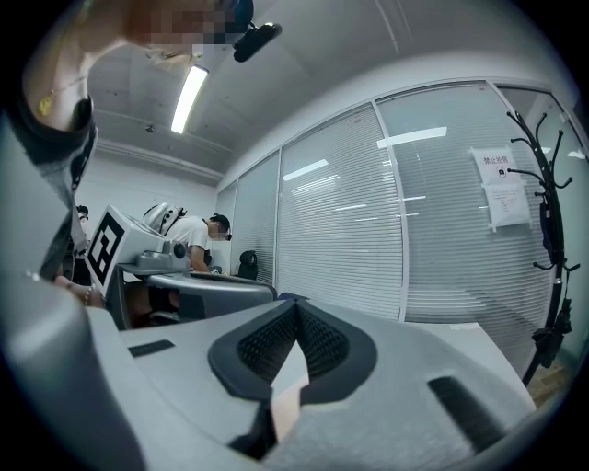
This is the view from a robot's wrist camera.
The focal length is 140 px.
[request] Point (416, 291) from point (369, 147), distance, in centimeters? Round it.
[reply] 99
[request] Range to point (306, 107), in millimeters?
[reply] 1336
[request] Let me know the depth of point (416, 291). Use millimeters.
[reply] 579
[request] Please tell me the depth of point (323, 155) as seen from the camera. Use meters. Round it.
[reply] 1.11
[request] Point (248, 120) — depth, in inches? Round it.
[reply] 88
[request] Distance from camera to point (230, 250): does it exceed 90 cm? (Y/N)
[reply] Y
